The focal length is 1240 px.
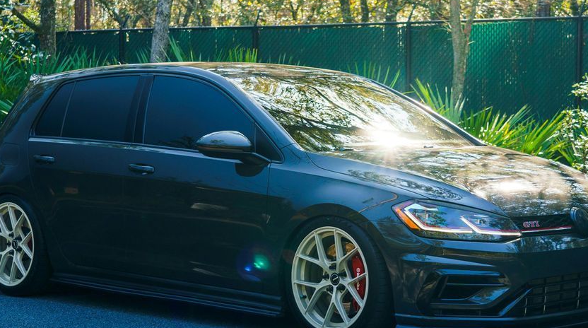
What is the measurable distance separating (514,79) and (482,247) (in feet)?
34.9

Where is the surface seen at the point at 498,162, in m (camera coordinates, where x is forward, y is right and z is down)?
(7.44, 1.23, -0.01)

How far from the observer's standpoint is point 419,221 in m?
6.61

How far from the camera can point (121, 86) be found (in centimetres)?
831

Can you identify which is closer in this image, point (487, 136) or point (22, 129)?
point (22, 129)

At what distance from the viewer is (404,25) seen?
18.4 metres

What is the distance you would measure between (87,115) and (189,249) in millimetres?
1431

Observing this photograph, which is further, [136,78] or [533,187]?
[136,78]

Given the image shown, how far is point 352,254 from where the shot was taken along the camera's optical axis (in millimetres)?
6837

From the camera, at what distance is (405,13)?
36.3 metres

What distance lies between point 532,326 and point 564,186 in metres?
0.93

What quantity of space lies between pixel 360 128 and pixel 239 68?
3.23ft

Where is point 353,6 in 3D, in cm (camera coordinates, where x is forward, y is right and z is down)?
(3726, 178, -475)

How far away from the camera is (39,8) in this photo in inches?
1527

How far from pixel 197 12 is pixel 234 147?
3383cm

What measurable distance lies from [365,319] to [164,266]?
5.04 ft

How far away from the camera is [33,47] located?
1916 centimetres

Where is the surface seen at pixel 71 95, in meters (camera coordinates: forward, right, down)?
(8.64, -1.55, -0.48)

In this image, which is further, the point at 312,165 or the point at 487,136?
the point at 487,136

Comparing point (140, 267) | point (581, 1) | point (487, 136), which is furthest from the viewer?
point (581, 1)

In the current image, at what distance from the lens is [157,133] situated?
7.93 metres

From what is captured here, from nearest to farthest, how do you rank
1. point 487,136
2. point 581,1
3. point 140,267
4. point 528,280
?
point 528,280 < point 140,267 < point 487,136 < point 581,1

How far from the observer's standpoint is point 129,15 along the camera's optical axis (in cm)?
4655
